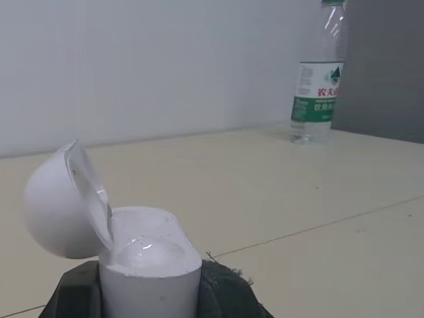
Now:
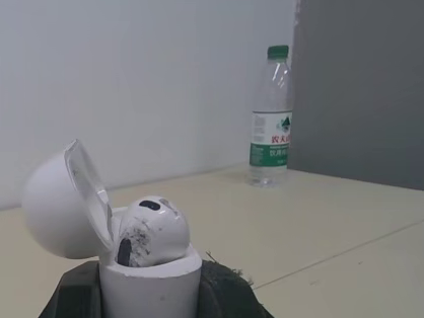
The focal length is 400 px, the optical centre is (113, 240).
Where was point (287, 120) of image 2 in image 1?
[337, 71]
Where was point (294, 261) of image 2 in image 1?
[334, 217]
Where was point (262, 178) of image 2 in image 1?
[303, 135]
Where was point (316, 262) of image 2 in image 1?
[358, 220]
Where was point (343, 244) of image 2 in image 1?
[387, 203]
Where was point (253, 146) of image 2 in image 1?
[296, 99]
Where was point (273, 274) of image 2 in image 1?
[311, 229]
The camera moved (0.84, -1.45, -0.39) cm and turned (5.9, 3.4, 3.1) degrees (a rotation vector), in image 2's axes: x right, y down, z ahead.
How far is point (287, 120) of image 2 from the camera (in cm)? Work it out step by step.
Same point in image 1: (337, 71)
Lens distortion: too large to triangulate
Estimated depth ~ 67.8 cm
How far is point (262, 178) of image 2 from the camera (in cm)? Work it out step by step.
Same point in image 1: (303, 135)
Lens distortion: small
With the camera's turn undone = (303, 135) rotated by (-5.9, -3.4, -3.1) degrees = (266, 171)
Disparity in y = 171 - 178 = -7 px, too small to triangulate
Estimated depth ~ 72.5 cm
